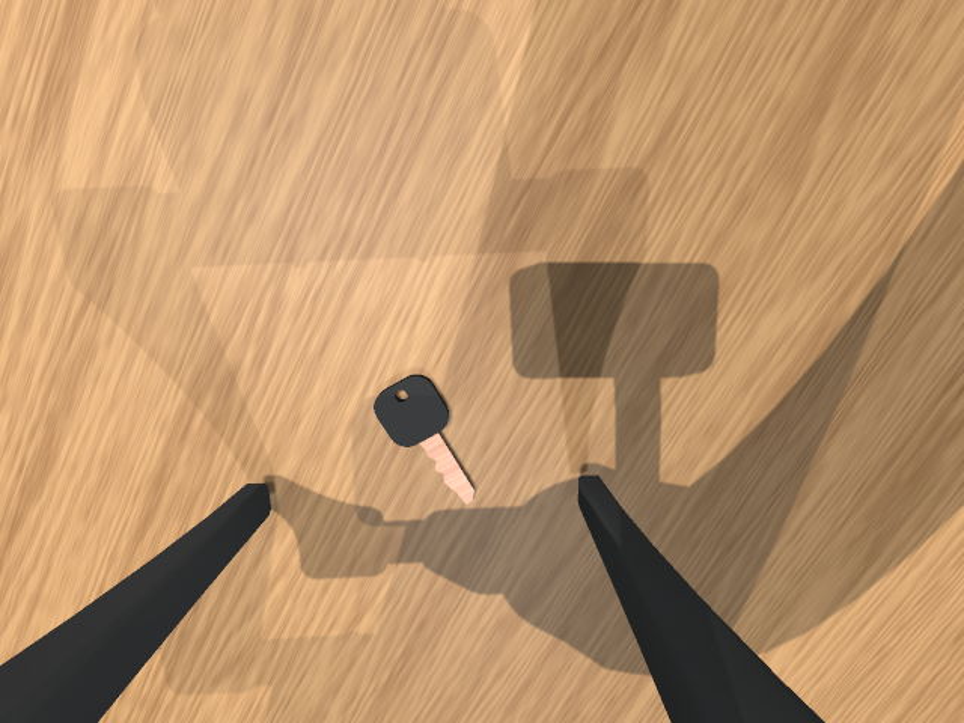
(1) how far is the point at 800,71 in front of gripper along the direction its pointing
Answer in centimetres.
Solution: Approx. 1.4 cm.
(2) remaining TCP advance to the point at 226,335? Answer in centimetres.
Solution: 0.6 cm forward.
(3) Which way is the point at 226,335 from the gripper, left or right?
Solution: Confirmed: left.
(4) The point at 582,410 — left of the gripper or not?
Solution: nope
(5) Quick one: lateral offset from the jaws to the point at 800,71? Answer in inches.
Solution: I'd say 4.5 in right.
